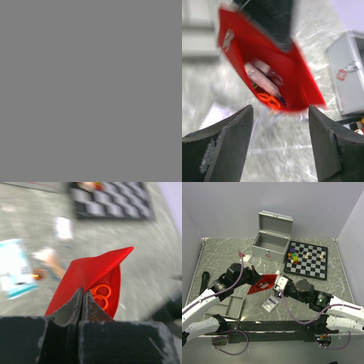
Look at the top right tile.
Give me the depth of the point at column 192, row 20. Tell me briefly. Looking through the camera, the point at column 192, row 20 is about 41.5 cm away.
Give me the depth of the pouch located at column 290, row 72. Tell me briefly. Looking through the camera, the pouch located at column 290, row 72 is about 21.9 cm away.
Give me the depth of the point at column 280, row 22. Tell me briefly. Looking through the camera, the point at column 280, row 22 is about 17.2 cm away.
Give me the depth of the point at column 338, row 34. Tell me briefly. Looking through the camera, the point at column 338, row 34 is about 61.4 cm away.
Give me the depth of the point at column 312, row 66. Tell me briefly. Looking through the camera, the point at column 312, row 66 is about 50.2 cm away.
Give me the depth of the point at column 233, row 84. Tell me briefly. Looking through the camera, the point at column 233, row 84 is about 39.1 cm away.
